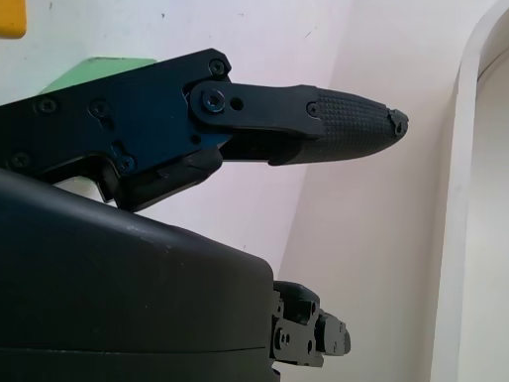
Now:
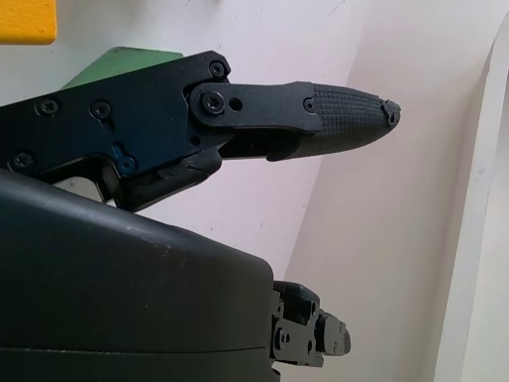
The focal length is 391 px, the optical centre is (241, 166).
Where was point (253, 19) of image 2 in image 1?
[226, 38]
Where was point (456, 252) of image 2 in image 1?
[437, 267]
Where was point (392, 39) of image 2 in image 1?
[366, 64]
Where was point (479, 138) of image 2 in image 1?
[453, 155]
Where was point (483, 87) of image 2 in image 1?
[453, 107]
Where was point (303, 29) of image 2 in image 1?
[277, 51]
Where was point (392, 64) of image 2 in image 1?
[367, 89]
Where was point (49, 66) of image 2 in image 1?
[22, 72]
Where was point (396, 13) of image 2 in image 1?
[368, 40]
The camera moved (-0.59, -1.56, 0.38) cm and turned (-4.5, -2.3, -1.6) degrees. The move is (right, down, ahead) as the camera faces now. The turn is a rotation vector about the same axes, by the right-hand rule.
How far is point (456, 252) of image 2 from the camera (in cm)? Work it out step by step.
Match in image 1: (437, 267)
Lens distortion: small
Without the rotation = (437, 267) rotated by (4.5, 2.3, 1.6) degrees = (451, 242)
Shift in y = 242 - 252 = -10 px
Pixels from centre = 242 - 166 = 76 px
Depth = (focal length * move down - pixels from centre * move ahead) / shift = (391 * (-1.56) - 76 * 0.38) / (-10) = (-609.96 - 28.88) / (-10) = -638.84 / (-10) = 63.9 cm
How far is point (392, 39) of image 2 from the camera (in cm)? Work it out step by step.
Match in image 1: (366, 64)
Lens distortion: small
Without the rotation = (366, 64) rotated by (4.5, 2.3, 1.6) degrees = (390, 33)
Shift in y = 33 - 39 = -6 px, too small to triangulate
Estimated depth ≈ 103.6 cm
